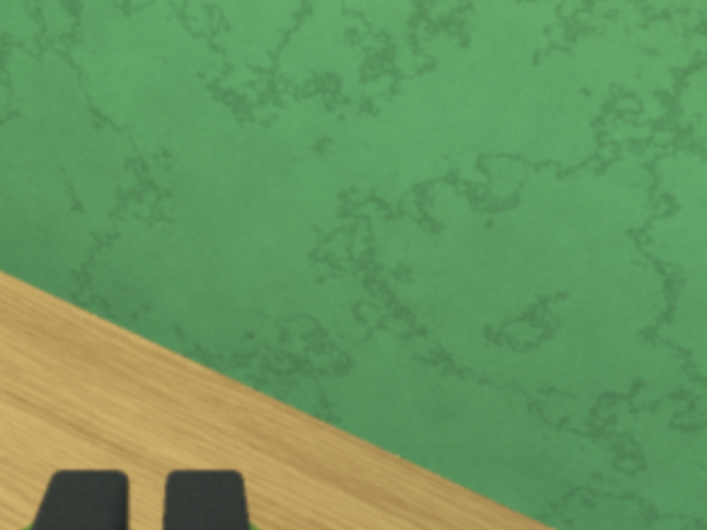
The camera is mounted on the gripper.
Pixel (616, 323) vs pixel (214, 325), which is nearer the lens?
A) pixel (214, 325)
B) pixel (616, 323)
B
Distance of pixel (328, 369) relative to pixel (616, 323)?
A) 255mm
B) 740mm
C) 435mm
A
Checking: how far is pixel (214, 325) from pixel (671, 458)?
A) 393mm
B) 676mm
A
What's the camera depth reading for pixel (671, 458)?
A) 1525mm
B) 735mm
B
